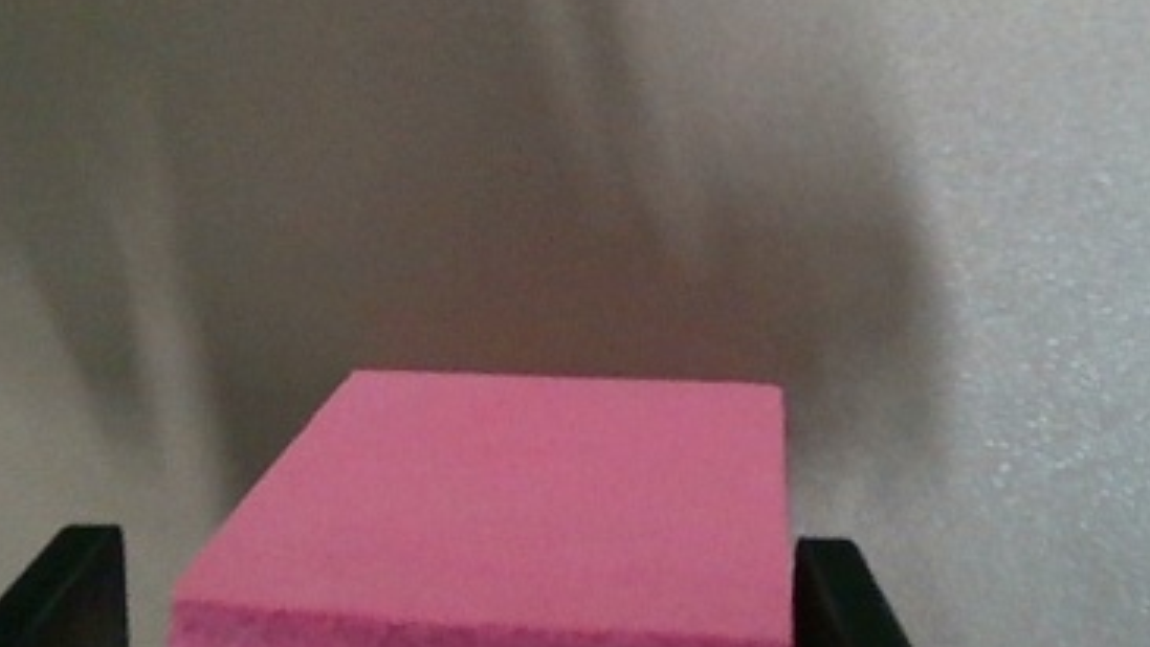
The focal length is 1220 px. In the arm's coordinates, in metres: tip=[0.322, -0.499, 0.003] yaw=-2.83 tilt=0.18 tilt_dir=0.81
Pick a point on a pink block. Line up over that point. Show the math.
Pink block: at (482, 642)
Spot straight below the gripper: (460, 605)
Error right in the image ≈ 0.014 m
Error up in the image ≈ 0.026 m, after correcting for the viewing angle (in raw pixels, the point is below the landing spot)
Image right, in the arm's axes = (cos(yaw), sin(yaw)) = (cos(-2.83), sin(-2.83)) = (-0.952, -0.307)
Image up, in the arm's axes = (-sin(yaw), cos(yaw)) = (0.307, -0.952)
Move = error right * image right + error up * image up = 0.014 * (-0.952, -0.307) + 0.026 * (0.307, -0.952) = (-0.005, -0.029) m
Target = tip + move = (0.322, -0.499) + (-0.005, -0.029) = (0.317, -0.528) m
Distance to move = sqrt((-0.005)^2 + (-0.029)^2) = 0.029 m
Lined up before the move (within 0.02 m)? 0.029 >= 0.02, so no
